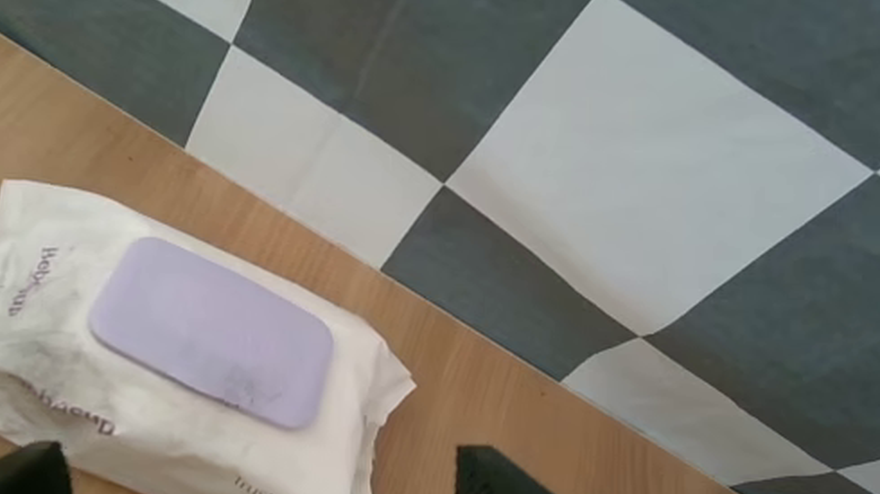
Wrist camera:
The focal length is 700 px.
Question: Can u tell how long the lid is
Answer: Looks like 11.0 cm.

Question: For the log: distance between the lid seen at (212, 329) and the pack seen at (35, 385)?
Answer: Around 7.8 cm, point to point.

Question: From the camera, how far is the pack?
Answer: Roughly 29.0 cm from the viewpoint.

